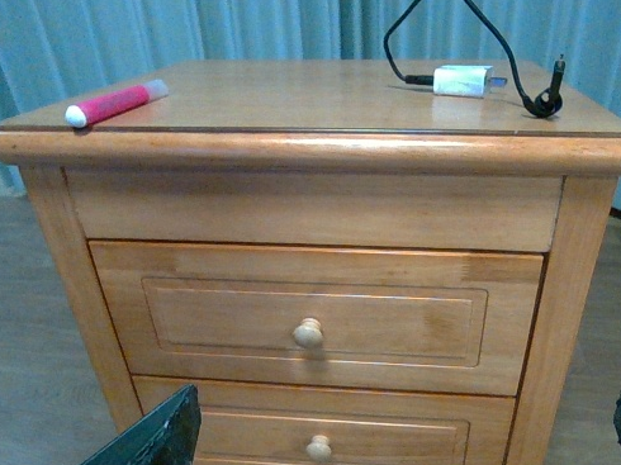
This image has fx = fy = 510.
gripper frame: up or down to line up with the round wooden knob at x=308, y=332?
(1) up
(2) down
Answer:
(2) down
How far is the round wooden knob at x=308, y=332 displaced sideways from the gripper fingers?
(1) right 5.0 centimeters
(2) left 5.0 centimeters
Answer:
(2) left 5.0 centimeters
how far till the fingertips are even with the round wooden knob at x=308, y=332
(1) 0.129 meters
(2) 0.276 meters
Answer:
(2) 0.276 meters
